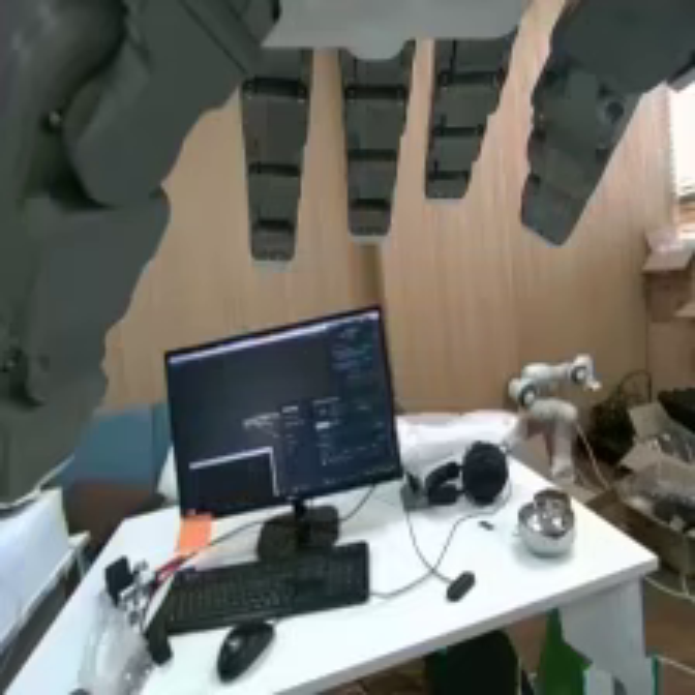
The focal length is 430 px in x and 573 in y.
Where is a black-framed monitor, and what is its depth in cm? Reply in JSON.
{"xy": [283, 411], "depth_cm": 102.1}
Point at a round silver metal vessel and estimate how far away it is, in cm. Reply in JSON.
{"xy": [547, 525], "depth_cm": 83.6}
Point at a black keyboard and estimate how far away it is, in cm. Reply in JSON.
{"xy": [268, 587], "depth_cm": 85.9}
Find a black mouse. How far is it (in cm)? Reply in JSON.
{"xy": [243, 650], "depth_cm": 69.5}
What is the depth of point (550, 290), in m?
2.875
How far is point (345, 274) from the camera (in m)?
2.709
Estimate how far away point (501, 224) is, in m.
2.771
